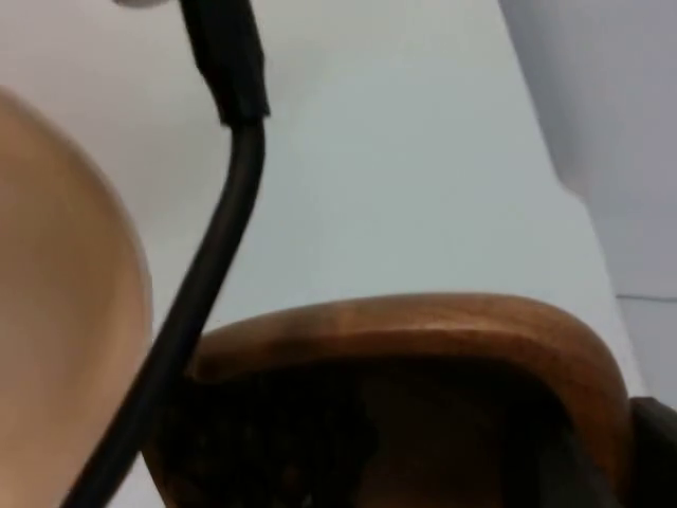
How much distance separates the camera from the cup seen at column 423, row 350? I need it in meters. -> It's about 0.099 m away.
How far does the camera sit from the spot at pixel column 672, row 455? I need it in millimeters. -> I'd estimate 102 mm.
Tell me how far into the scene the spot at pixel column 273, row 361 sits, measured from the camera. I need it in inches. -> Roughly 4.3 in from the viewpoint.
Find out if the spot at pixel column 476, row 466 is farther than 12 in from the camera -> No
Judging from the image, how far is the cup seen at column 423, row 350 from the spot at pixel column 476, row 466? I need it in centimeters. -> It comes to 3.6 cm.
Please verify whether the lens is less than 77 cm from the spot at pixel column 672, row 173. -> Yes
